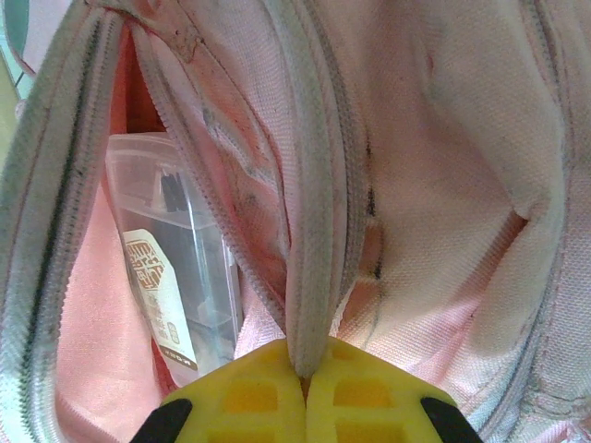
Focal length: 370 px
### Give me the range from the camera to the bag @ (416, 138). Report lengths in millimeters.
100 millimeters

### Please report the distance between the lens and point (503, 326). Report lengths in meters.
0.108 meters

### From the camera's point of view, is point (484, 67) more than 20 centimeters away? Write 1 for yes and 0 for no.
0

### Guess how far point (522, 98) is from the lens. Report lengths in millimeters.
89 millimeters

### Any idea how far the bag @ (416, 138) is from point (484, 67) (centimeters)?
2.3 centimeters

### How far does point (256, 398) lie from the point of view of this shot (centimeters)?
7.0 centimeters

